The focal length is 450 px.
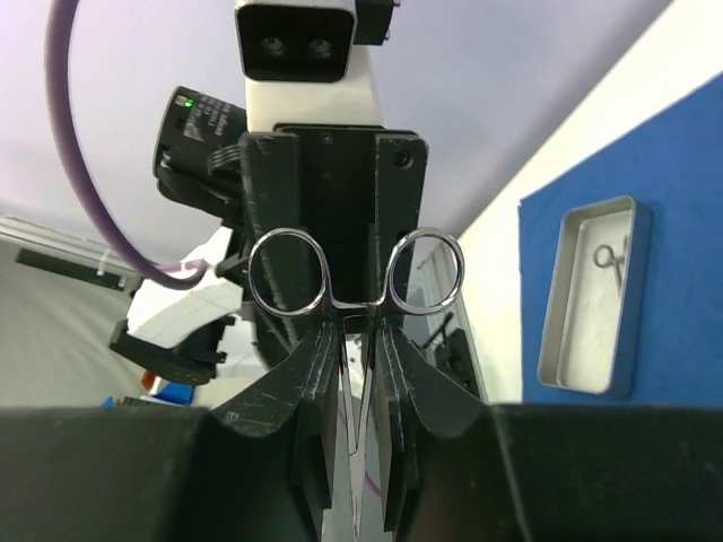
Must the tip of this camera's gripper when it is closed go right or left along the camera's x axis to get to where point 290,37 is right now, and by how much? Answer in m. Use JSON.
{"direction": "left", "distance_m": 0.022}

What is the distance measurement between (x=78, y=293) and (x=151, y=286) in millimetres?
2695

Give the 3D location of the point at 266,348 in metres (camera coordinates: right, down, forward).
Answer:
(-0.043, 0.036, 0.203)

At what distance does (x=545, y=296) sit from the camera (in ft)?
1.758

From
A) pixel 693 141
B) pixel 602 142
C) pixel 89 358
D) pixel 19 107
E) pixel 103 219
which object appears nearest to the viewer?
pixel 103 219

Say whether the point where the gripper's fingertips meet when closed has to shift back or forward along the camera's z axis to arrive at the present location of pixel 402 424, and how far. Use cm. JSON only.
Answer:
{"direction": "back", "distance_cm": 8.0}

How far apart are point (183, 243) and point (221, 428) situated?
790mm

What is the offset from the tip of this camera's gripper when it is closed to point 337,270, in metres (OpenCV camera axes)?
(-0.007, -0.018, 0.043)

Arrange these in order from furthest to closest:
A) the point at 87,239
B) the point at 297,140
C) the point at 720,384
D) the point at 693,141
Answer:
1. the point at 87,239
2. the point at 693,141
3. the point at 720,384
4. the point at 297,140

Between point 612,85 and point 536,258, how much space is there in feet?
0.769

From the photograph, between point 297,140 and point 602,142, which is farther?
point 602,142

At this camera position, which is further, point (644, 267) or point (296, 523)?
point (644, 267)

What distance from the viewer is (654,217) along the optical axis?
0.437 meters

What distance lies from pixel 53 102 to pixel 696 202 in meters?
0.487

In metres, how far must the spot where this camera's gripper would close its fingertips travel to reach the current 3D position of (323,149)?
0.076

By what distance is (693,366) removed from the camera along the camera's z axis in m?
0.362

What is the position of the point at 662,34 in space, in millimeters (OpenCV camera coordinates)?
(349, -270, 505)

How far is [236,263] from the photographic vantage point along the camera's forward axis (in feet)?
1.060

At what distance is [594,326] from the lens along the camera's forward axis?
0.460 metres

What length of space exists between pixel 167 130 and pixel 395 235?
149 mm

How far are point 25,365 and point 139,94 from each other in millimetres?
2497

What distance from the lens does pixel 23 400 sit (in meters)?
2.327

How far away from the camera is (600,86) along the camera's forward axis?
0.570 m

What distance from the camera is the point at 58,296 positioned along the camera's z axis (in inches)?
103.08

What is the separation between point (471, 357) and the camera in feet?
2.048

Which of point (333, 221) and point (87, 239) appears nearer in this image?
point (333, 221)

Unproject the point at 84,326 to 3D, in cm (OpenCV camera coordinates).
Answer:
(-162.5, 33.9, 260.4)
